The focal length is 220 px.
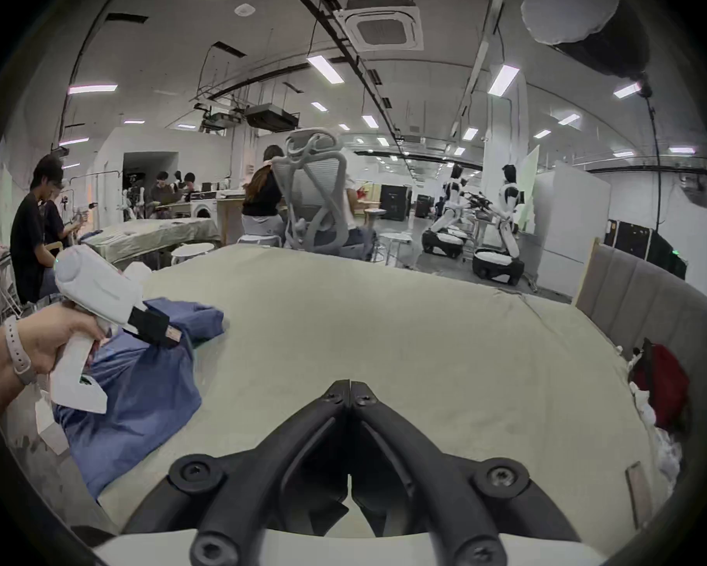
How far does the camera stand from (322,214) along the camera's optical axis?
1205mm

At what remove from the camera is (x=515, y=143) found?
372.9cm

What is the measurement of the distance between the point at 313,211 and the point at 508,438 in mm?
1277

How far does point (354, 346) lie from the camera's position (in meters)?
0.463

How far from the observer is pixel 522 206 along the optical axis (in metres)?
2.331

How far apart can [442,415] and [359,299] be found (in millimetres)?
434

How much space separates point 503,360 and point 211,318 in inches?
26.86

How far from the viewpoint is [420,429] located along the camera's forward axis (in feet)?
0.907

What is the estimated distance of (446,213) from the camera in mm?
3334

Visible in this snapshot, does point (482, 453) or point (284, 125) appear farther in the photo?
point (284, 125)

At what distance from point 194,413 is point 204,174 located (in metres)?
7.619

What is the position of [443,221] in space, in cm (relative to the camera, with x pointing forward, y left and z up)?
(338.2, -148.6, 102.8)

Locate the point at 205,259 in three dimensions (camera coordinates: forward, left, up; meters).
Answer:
(0.952, 0.747, 0.122)

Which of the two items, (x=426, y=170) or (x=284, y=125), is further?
(x=426, y=170)

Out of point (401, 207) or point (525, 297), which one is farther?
point (401, 207)

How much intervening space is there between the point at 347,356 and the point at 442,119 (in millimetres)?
8139

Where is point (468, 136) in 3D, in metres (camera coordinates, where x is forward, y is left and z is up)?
(5.168, -3.486, 4.461)

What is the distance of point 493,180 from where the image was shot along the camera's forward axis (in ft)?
14.236

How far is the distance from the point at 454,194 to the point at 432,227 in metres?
0.675

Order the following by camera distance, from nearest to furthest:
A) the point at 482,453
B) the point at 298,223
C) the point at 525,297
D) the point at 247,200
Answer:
1. the point at 482,453
2. the point at 525,297
3. the point at 298,223
4. the point at 247,200

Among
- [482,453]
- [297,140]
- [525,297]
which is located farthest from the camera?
[297,140]

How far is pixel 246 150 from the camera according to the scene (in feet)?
19.484

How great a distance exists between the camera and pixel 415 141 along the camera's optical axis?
6.423 meters
